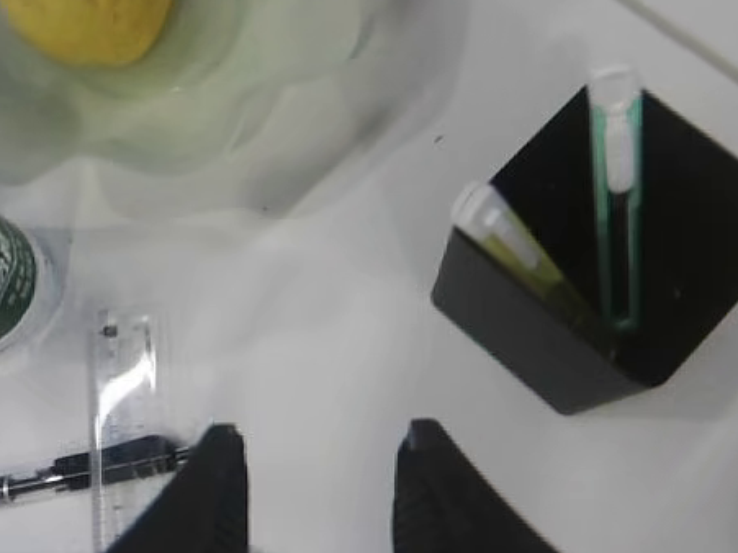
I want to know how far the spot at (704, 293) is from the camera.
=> 25.8 cm
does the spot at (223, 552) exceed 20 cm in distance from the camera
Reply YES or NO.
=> NO
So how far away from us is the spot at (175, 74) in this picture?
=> 36.8 cm
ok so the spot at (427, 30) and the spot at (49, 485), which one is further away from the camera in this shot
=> The spot at (427, 30)
